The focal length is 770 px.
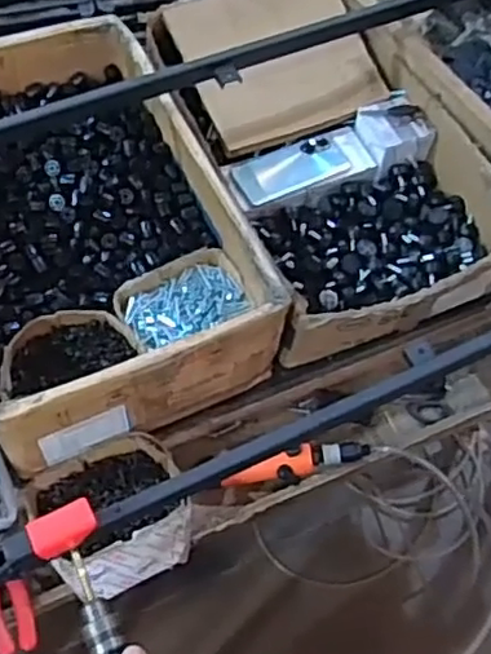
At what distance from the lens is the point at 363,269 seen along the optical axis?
1.047m

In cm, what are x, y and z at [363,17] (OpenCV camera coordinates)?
(16.8, -44.0, 109.3)

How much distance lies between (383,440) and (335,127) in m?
0.450

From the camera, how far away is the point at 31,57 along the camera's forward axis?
1.065m

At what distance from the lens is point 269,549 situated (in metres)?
1.589

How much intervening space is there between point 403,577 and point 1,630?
3.050 ft

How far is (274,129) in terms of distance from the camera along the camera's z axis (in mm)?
1081

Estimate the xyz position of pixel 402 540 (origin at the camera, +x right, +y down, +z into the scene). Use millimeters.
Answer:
(323, 440, 1605)

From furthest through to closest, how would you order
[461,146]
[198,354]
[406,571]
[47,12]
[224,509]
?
[47,12]
[406,571]
[461,146]
[224,509]
[198,354]

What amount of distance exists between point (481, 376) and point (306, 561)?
26.96 inches

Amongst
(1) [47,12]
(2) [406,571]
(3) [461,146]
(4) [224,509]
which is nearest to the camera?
(4) [224,509]

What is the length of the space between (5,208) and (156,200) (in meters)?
0.202

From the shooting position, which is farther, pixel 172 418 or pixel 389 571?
pixel 389 571

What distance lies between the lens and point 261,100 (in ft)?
3.583

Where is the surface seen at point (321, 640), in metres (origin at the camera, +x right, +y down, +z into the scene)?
(0.152, 0.634, 1.577)

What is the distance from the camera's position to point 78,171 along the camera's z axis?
3.426 feet

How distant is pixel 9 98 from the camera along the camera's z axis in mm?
1083

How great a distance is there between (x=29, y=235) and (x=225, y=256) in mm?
263

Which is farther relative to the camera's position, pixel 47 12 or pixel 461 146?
pixel 47 12

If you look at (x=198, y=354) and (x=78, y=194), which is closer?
(x=198, y=354)

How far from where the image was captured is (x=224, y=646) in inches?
61.62

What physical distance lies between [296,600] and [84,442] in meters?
0.875

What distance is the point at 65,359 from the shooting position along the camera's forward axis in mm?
932
